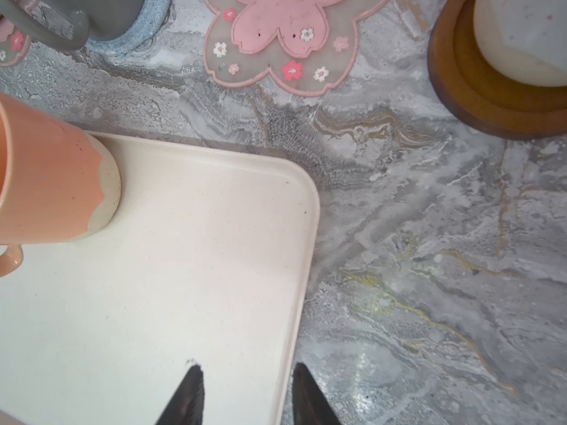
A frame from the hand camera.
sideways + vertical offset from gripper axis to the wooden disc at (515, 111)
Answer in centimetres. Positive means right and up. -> 16.1, 7.4
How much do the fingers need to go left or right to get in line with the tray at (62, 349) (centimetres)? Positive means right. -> -16.7
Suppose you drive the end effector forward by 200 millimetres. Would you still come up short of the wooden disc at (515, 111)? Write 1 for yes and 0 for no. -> 0
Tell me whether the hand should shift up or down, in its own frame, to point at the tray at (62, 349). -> down
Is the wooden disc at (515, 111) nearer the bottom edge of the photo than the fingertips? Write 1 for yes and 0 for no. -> 0
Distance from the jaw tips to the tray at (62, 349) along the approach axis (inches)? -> 4.5
